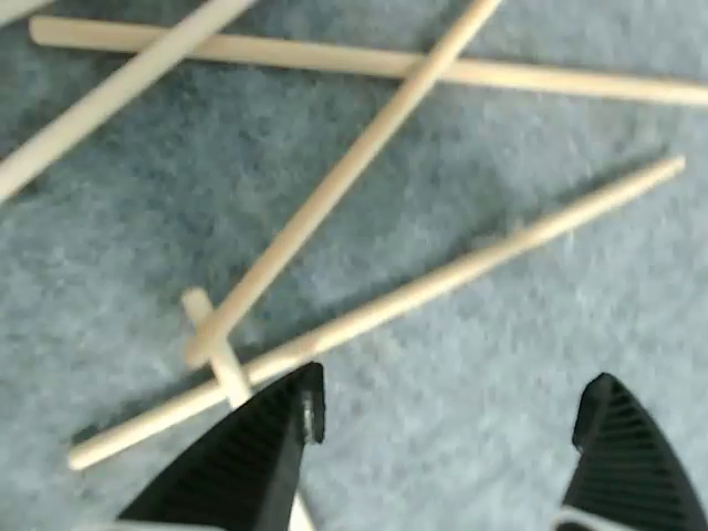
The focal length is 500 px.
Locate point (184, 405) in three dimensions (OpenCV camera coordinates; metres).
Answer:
(-0.045, 0.035, 0.125)

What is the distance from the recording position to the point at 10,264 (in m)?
0.111

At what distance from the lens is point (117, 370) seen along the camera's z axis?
12.1 cm

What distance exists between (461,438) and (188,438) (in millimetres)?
79

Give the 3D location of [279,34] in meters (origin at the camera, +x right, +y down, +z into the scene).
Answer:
(-0.021, -0.055, 0.119)

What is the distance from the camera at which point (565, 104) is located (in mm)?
141

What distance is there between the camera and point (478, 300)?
145 mm

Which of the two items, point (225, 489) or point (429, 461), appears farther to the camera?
point (429, 461)

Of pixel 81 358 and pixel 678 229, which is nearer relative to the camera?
pixel 81 358

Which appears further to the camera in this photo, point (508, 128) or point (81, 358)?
point (508, 128)

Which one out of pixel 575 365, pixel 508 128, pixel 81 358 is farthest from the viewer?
pixel 575 365

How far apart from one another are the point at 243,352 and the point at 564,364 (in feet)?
0.323

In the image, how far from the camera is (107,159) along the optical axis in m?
0.114

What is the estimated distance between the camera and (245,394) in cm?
12.8

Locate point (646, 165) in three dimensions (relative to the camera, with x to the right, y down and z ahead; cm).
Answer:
(8.5, -3.1, 15.2)

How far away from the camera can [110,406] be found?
0.400ft

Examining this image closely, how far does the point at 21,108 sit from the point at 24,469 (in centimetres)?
8.4

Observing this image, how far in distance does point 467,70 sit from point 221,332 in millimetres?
93

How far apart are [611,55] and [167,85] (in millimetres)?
120

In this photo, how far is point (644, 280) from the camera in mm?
159

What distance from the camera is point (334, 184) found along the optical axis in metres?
0.128

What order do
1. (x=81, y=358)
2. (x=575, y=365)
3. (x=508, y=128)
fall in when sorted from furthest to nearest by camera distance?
(x=575, y=365) > (x=508, y=128) > (x=81, y=358)

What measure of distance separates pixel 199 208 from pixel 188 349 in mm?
35
